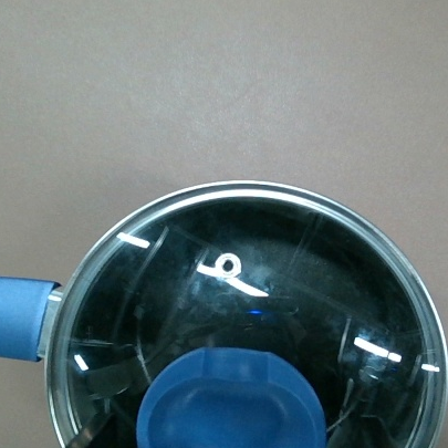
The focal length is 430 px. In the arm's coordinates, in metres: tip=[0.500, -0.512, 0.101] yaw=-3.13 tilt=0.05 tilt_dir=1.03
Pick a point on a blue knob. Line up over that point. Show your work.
Blue knob: pixel (230, 428)
Where the gripper would land: (238, 425)
Gap right in the picture ≈ 0.000 m
Gap up in the picture ≈ 0.012 m
Picture right, in the arm's axes = (cos(yaw), sin(yaw)) = (cos(-3.13), sin(-3.13)) = (-1.000, -0.012)
Picture up, in the arm's axes = (-sin(yaw), cos(yaw)) = (0.012, -1.000)
Move = gap right × picture right + gap up × picture up = 0.000 × (-1.000, -0.012) + 0.012 × (0.012, -1.000) = (0.000, -0.012) m
New position = tip + move = (0.500, -0.512) + (0.000, -0.012) = (0.500, -0.524) m
Distance to move = √(0.000² + (-0.012)²) = 0.012 m
Lined up before the move (within 0.02 m)? 0.012 < 0.02, so yes
